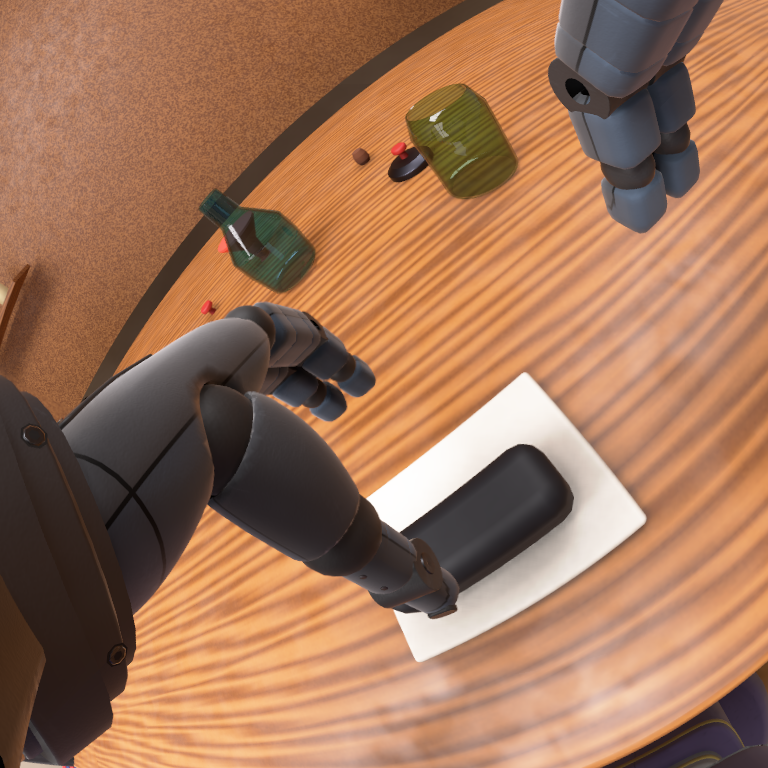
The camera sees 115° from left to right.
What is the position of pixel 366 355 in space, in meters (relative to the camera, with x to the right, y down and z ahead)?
(-0.018, -0.029, 0.394)

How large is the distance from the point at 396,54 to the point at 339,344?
247.9 centimetres

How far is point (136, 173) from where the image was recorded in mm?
1120

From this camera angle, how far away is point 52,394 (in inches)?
59.85

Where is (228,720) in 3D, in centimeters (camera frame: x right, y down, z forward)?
(-17.0, 36.9, 27.9)

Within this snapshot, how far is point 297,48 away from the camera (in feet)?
3.386

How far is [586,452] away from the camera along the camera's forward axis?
0.711 feet

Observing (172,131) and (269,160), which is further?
(269,160)

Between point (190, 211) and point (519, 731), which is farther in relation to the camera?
point (190, 211)

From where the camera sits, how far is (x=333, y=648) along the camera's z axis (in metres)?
0.263

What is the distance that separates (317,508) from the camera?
7.5cm

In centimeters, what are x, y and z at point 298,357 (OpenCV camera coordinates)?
(-3.3, -1.0, 14.4)

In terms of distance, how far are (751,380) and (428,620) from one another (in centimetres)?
27.1

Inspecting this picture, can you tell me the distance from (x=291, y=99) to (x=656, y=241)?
4.842 feet

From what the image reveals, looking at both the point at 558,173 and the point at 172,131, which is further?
the point at 172,131

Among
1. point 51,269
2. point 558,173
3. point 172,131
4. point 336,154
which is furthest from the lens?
point 51,269

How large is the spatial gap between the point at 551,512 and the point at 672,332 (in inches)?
6.29

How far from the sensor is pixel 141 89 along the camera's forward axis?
91.1cm

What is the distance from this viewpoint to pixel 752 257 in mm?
185

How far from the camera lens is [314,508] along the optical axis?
0.245 feet

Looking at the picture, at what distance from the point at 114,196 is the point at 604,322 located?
5.504 feet

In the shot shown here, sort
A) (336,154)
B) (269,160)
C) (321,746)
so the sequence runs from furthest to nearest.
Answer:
1. (269,160)
2. (336,154)
3. (321,746)

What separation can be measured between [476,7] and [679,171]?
9.268 ft
